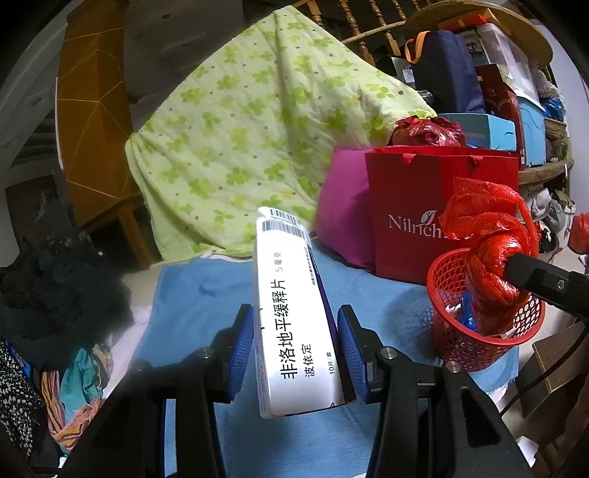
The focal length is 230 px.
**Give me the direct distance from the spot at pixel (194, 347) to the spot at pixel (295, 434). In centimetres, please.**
35.2 centimetres.

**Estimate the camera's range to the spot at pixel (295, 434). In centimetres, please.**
26.5 centimetres.

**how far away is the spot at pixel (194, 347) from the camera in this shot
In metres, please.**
0.504 metres.

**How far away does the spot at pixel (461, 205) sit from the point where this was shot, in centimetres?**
11.0 centimetres.

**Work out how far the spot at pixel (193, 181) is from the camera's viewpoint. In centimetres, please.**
102.7 centimetres.

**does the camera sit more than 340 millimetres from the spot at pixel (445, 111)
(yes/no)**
Yes.

